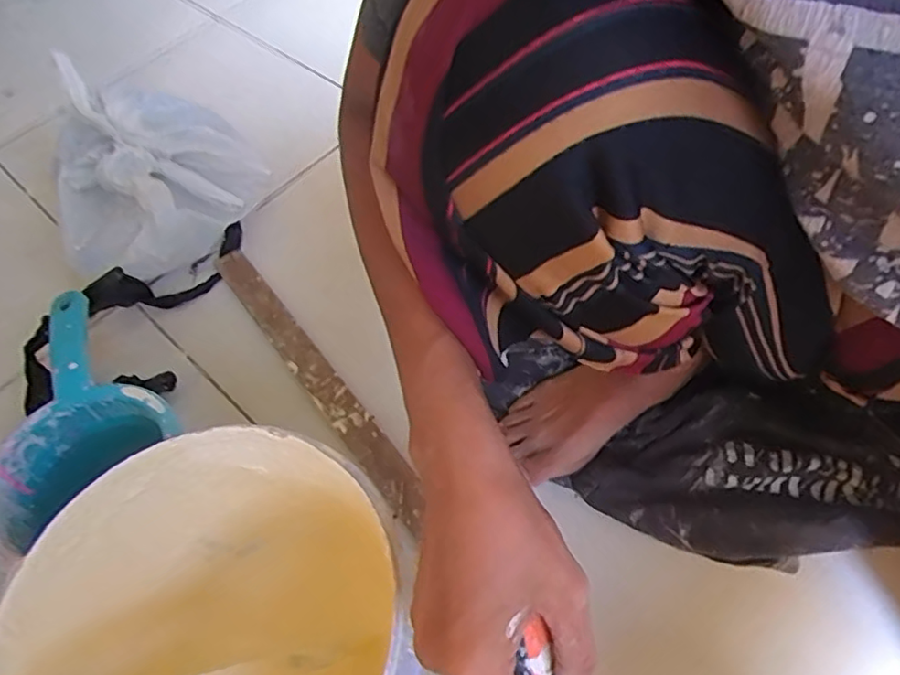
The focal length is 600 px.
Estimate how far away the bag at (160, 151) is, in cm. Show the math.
Edge pixels: (54, 51), (211, 253)
True span ≈ 28.3 cm
Span in the image = √((211 - 54)² + (253 - 51)²) = 256 px
Distance from the camera = focal length × true span / span in the image = 600 × 28.3 / 256 = 66.3 cm
